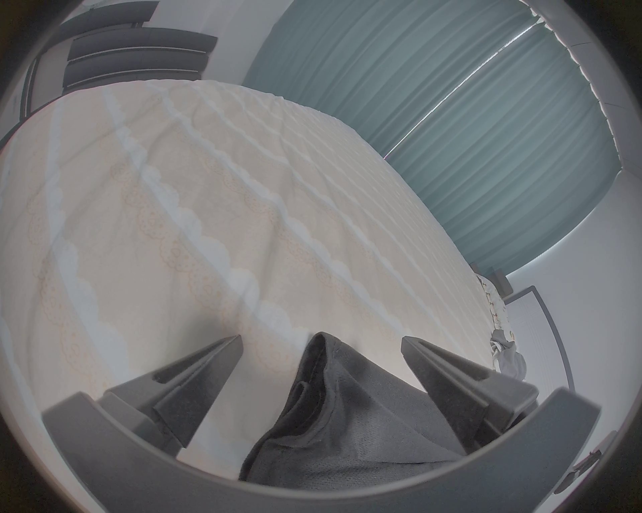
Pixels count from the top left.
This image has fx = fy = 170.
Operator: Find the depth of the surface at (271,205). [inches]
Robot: Maybe 6 inches.
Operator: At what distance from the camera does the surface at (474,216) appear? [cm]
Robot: That's 116 centimeters.
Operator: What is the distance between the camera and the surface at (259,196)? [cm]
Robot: About 15 centimeters.
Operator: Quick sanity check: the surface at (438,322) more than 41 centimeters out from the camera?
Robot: nope
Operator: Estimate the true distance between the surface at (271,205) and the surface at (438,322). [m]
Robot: 0.30 meters or so.
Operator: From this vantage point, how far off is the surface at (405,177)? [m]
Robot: The surface at (405,177) sits about 1.27 meters away.
